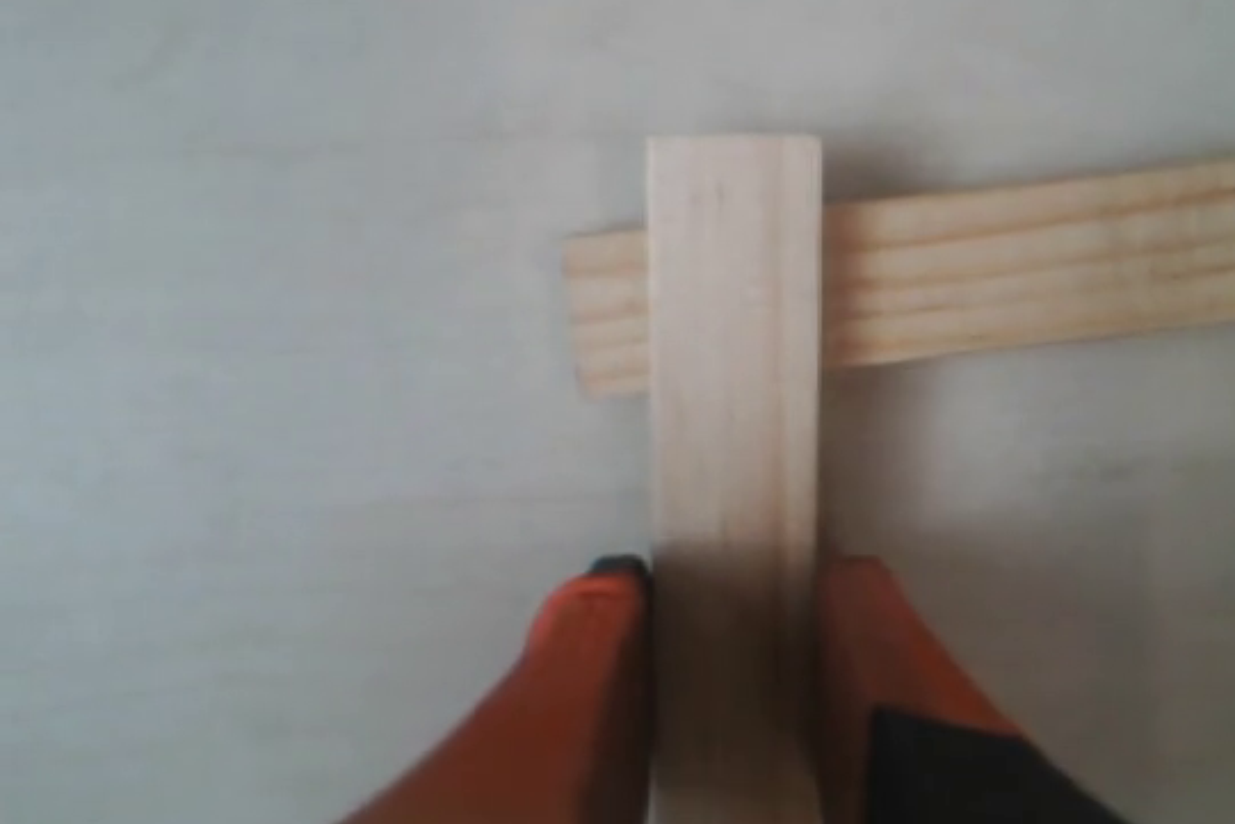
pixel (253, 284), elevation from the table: 0.0 cm
